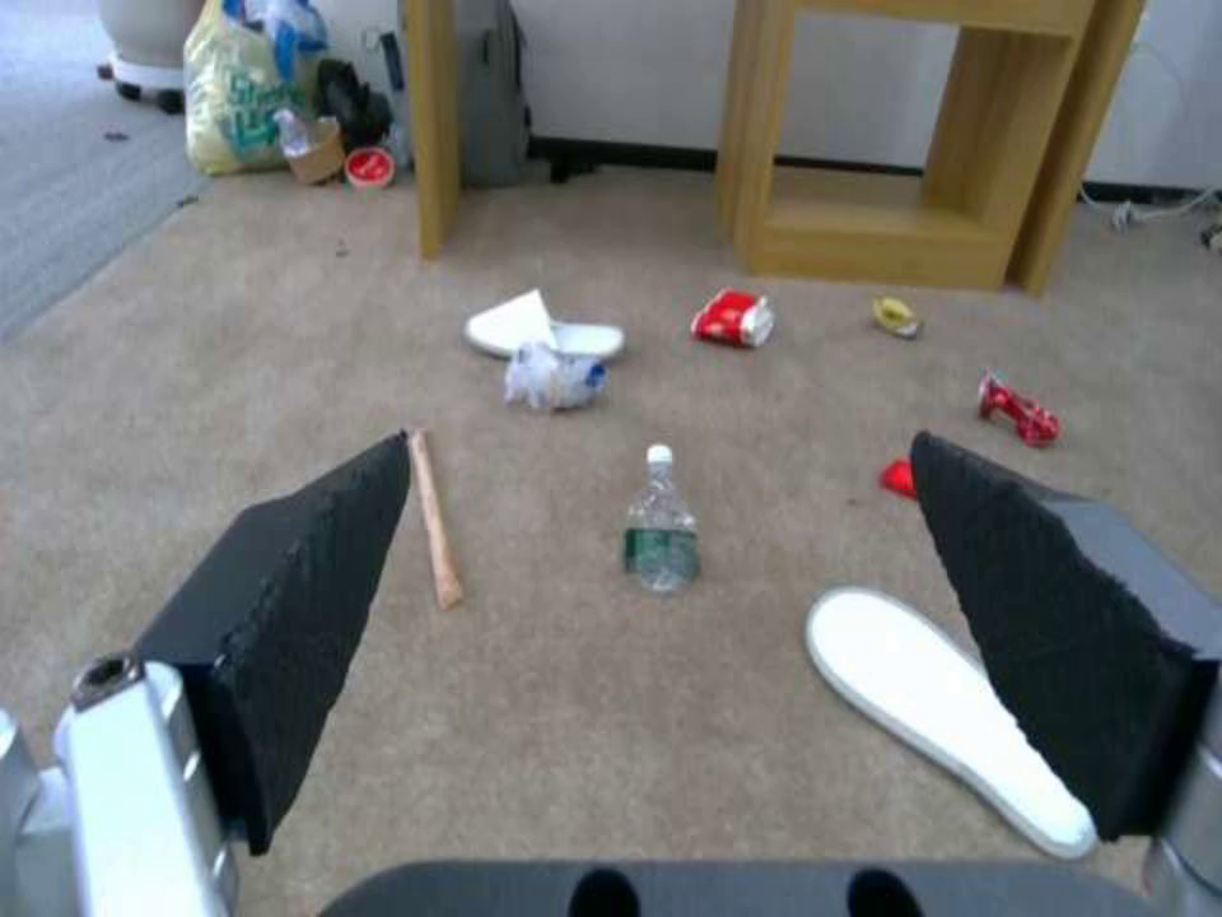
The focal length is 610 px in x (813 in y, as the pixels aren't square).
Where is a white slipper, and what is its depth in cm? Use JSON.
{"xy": [516, 322], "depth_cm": 100.8}
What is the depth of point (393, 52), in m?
1.512
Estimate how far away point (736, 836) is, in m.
0.507
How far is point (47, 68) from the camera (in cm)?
211.8
